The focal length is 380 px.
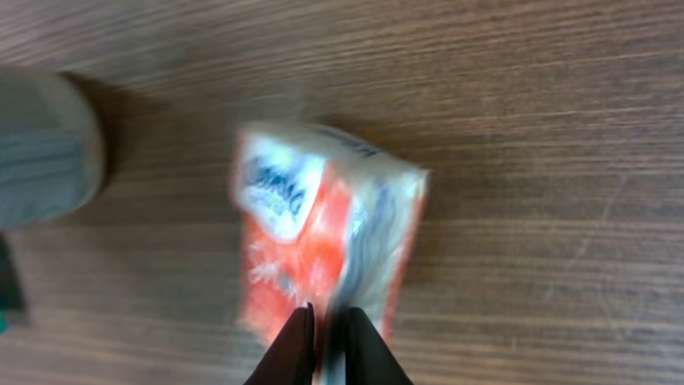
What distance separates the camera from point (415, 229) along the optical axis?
13.3 cm

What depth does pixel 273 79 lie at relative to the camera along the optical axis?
0.445ft

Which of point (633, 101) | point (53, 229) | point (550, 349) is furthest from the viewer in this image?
point (53, 229)

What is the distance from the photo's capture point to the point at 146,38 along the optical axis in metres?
0.147

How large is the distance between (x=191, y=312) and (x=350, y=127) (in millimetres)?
115

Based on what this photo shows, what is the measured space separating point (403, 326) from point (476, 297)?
0.029m

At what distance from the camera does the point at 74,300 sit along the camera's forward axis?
0.642 ft

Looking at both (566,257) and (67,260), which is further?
(67,260)

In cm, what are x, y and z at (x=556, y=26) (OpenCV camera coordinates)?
(6.1, -4.7, 10.7)

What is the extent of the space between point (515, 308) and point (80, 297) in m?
0.209

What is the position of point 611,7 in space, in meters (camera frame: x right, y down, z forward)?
(0.073, -0.050, 0.103)

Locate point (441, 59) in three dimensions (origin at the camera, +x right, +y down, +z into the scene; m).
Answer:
(0.031, -0.042, 0.118)

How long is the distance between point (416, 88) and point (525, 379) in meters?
0.107

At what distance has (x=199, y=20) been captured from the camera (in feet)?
0.457

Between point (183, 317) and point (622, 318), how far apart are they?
0.173 m

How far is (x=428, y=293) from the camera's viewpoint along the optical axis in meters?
0.136

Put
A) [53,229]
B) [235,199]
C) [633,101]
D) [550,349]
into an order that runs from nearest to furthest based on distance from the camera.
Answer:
[633,101] < [550,349] < [235,199] < [53,229]

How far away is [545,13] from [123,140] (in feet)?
0.549

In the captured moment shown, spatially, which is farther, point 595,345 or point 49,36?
point 49,36

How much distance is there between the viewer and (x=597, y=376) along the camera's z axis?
0.125 metres

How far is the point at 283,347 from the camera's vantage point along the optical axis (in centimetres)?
7.0

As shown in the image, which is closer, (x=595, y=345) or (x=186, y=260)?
(x=595, y=345)

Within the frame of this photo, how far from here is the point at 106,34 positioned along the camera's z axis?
153 millimetres
